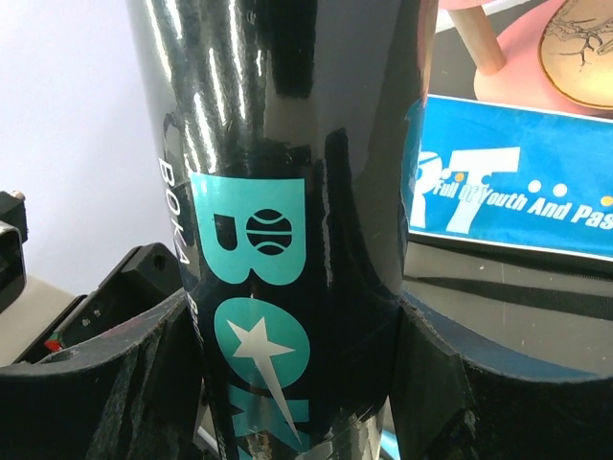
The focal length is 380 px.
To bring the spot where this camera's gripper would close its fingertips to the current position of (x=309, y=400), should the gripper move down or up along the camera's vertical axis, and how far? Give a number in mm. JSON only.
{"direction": "down", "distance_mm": 25}

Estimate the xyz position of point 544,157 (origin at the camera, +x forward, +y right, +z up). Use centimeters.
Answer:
(36.3, 23.3, 7.4)

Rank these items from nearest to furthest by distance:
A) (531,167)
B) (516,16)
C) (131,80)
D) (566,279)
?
(566,279) < (531,167) < (516,16) < (131,80)

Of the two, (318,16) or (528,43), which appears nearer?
(318,16)

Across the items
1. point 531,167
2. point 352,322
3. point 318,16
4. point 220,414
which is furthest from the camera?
point 531,167

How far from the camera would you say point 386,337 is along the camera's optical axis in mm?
106

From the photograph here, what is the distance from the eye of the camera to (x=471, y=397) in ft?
0.221

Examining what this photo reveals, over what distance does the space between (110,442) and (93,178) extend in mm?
715

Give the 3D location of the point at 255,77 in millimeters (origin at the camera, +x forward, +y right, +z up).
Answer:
(65, -9, 27)

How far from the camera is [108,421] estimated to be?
6.4cm

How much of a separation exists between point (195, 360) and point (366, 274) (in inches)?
2.49

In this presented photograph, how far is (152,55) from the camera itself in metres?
0.071

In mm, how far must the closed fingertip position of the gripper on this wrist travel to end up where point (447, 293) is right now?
302

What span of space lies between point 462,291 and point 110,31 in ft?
2.391

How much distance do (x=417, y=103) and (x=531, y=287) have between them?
340mm

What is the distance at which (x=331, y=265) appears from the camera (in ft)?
0.271

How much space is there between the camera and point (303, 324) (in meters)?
0.088

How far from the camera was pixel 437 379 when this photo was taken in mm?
84

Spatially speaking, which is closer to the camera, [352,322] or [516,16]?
[352,322]

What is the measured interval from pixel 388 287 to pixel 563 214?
31.9 centimetres

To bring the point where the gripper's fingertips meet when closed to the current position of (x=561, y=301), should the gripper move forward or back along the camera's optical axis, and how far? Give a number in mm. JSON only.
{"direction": "forward", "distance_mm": 181}

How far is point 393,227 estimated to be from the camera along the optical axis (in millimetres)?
90

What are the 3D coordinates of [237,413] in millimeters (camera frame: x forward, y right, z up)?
(109, -20, -53)

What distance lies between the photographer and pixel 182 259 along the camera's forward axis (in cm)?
9.4

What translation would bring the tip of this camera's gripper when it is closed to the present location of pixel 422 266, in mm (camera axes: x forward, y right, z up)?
(289, 140, -19)

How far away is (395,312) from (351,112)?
0.060m

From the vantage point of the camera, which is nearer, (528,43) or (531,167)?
(531,167)
